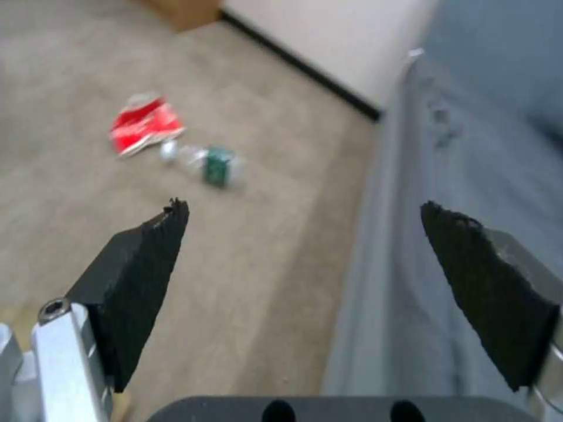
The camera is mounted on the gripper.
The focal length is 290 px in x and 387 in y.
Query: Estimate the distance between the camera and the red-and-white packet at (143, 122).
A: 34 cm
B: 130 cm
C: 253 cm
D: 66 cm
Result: D
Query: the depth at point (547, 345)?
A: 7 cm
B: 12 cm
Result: A
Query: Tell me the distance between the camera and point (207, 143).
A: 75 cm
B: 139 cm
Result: A
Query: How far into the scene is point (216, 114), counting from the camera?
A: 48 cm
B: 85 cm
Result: B
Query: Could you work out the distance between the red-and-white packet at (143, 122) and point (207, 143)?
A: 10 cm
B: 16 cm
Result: B
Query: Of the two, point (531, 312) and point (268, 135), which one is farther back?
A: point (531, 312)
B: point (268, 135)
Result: B
